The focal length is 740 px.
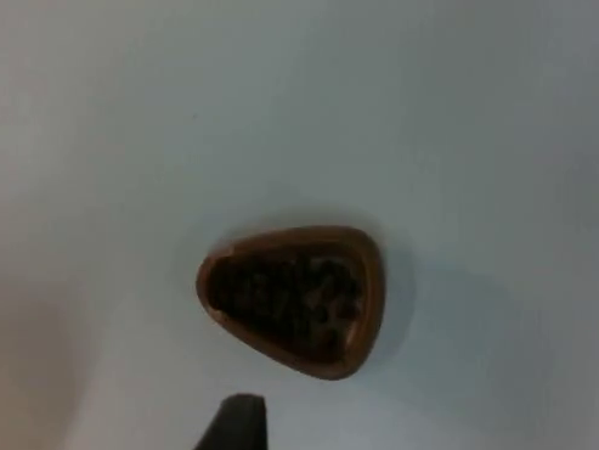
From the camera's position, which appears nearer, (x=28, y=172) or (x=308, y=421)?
(x=308, y=421)

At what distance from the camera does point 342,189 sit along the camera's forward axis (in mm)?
388

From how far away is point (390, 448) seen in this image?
0.37 meters

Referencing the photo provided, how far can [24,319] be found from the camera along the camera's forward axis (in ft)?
1.30

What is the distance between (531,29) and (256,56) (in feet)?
0.47

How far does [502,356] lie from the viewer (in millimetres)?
370

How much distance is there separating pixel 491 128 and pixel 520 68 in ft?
0.11

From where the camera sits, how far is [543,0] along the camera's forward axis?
39.0 centimetres

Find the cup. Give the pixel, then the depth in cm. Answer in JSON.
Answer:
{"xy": [294, 297], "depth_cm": 37.5}

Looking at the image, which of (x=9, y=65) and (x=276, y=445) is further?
(x=9, y=65)

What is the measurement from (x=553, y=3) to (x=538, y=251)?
12.9cm

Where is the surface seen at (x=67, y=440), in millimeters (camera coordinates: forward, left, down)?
(388, 121, 113)

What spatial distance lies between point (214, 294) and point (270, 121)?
0.10 meters

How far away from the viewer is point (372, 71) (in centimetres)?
39.4

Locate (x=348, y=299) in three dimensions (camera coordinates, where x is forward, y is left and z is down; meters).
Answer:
(0.373, -0.025, 0.038)

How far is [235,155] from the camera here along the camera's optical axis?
39.6cm

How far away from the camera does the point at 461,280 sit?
377 mm
